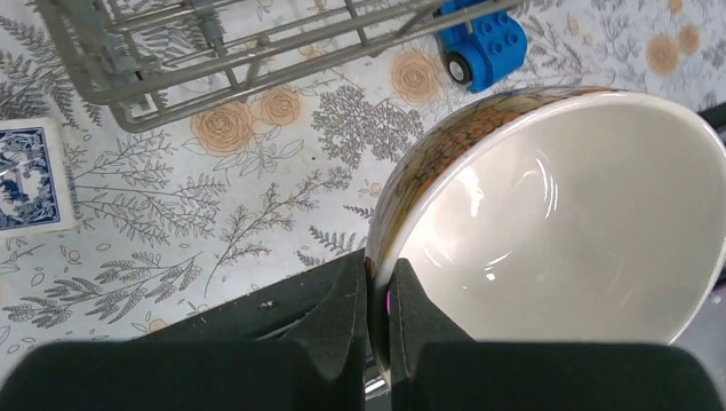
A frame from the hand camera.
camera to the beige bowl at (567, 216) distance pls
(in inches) About 7.2 in.
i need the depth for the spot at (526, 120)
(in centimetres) About 10.9 cm.
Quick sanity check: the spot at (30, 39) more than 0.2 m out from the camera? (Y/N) Y.
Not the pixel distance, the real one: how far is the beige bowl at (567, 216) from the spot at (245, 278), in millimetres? About 228 mm.
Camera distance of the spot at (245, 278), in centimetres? About 34.1 cm.
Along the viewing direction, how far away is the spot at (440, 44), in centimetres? About 38.0 cm.
